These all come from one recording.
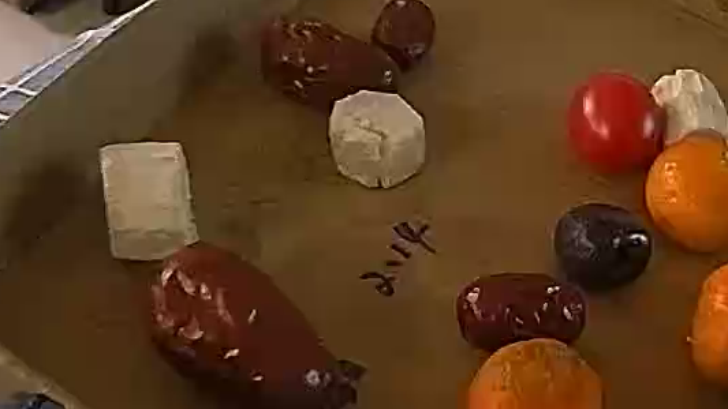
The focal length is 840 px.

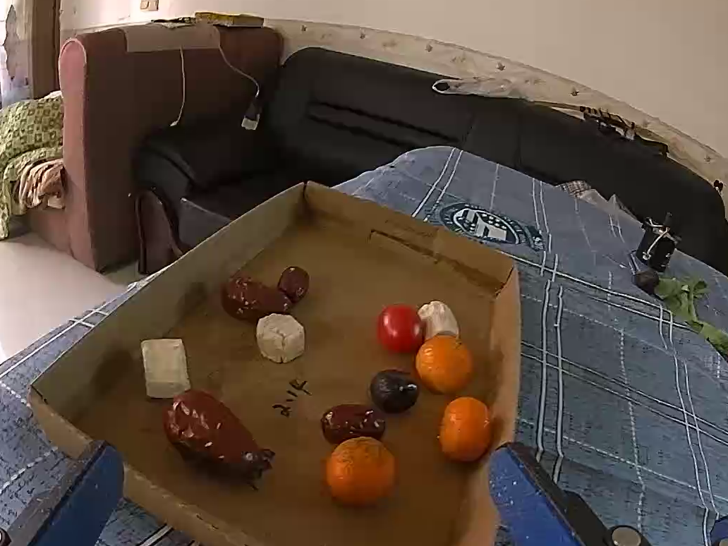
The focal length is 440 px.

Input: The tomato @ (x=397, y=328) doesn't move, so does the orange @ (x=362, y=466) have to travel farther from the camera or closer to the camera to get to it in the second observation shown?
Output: farther
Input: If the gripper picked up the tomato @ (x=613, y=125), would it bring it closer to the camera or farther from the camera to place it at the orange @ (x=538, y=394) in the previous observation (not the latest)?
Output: closer
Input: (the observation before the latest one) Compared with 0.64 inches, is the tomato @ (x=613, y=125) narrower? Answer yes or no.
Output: no
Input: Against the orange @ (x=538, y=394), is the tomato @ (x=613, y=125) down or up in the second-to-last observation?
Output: up
